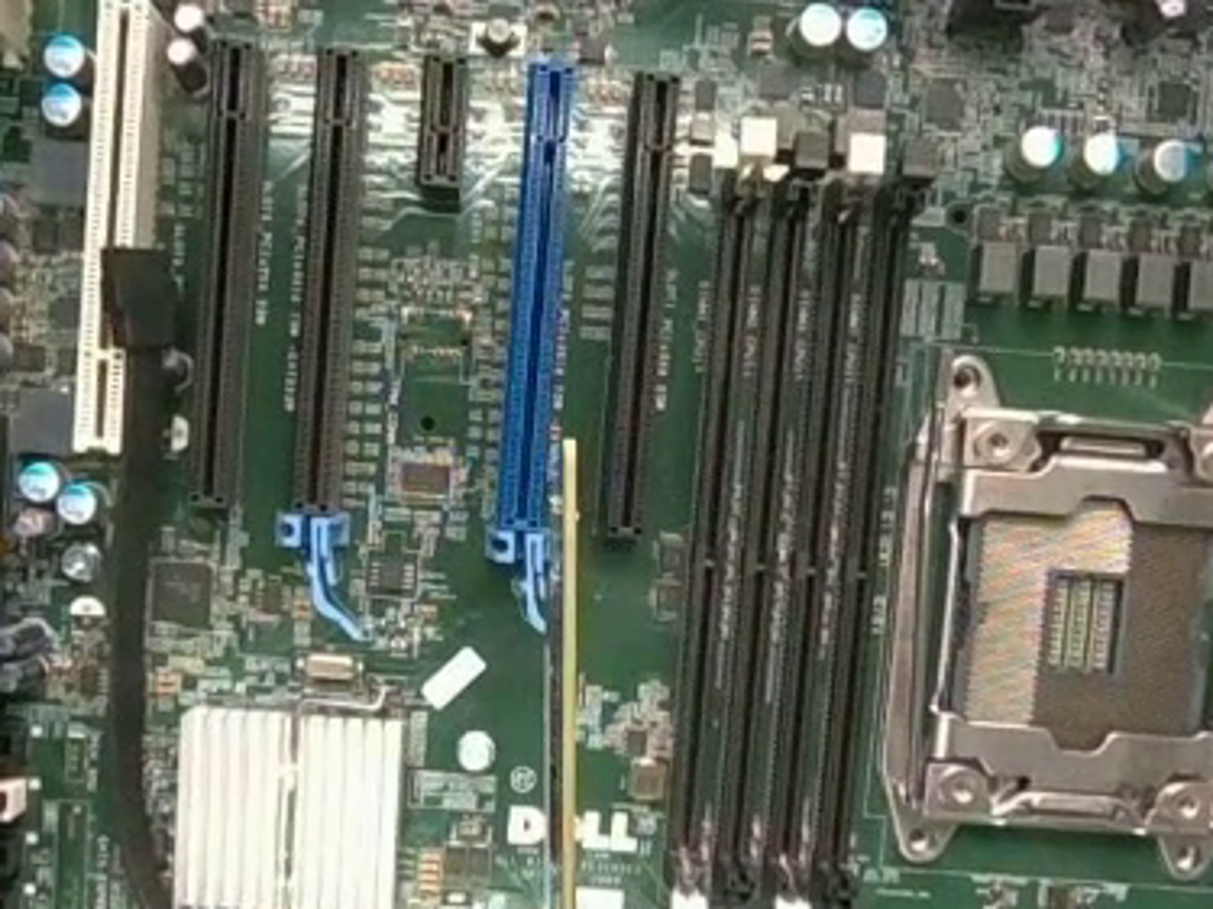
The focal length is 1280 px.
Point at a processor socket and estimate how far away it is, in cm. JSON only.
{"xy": [1081, 558], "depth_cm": 25.6}
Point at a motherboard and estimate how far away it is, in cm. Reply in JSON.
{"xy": [764, 299], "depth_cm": 25.4}
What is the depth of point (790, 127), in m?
0.251
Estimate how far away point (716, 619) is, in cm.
25.8
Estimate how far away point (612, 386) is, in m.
0.250
